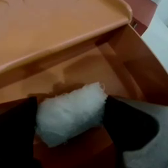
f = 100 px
What distance is the white fluffy roll near 70,110 from the camera at?
It's about 0.089 m away.
Estimate the true distance between the spot at pixel 7,39 and the white fluffy roll near 70,110.
They're about 0.088 m apart.
How far away does the spot at pixel 131,92 sit from the point where this was shot?
Maybe 0.142 m.
